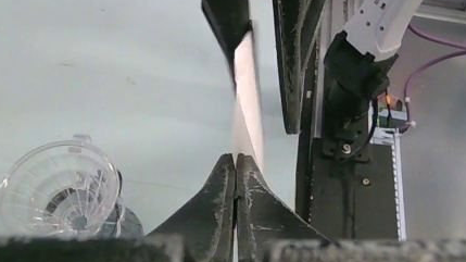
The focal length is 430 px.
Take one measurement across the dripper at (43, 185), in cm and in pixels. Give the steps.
Real size ≈ 10.7 cm
Opposite edges: (0, 185), (121, 185)
Apparent size = 121 - 0 = 121 px
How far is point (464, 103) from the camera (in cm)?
70.3
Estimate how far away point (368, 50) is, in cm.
53.2
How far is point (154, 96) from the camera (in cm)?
67.3
